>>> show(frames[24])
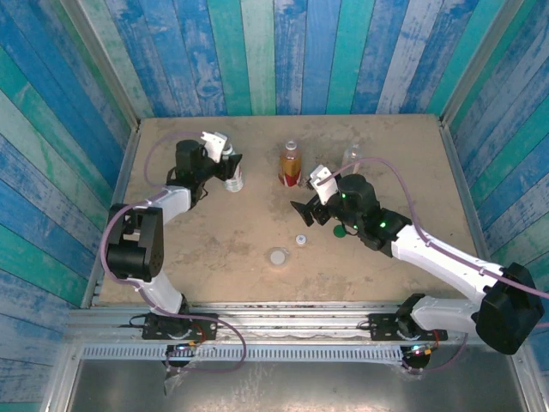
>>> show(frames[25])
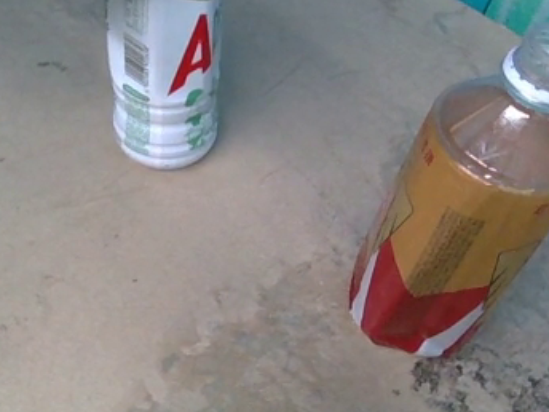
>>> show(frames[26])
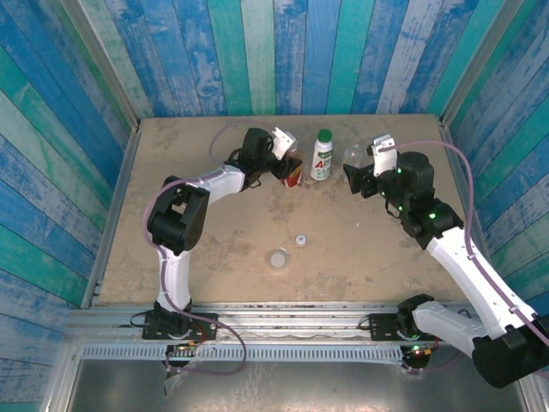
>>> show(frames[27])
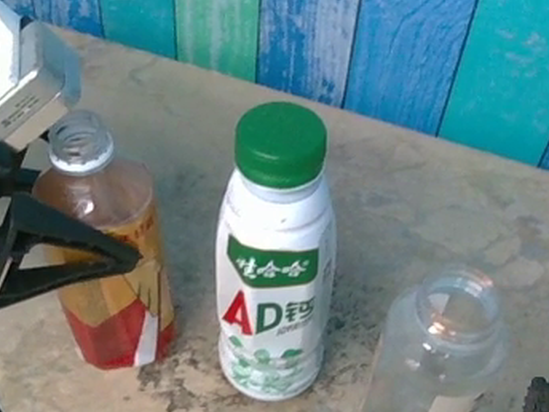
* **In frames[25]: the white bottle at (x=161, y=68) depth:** 13.2 inches
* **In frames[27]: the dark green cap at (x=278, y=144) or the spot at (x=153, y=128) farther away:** the spot at (x=153, y=128)
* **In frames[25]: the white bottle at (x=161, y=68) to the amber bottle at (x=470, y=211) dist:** 7.1 inches
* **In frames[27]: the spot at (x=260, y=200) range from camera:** 11.0 inches
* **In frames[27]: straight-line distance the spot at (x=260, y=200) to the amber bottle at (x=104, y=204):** 3.4 inches
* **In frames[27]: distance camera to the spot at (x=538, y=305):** 18.1 inches
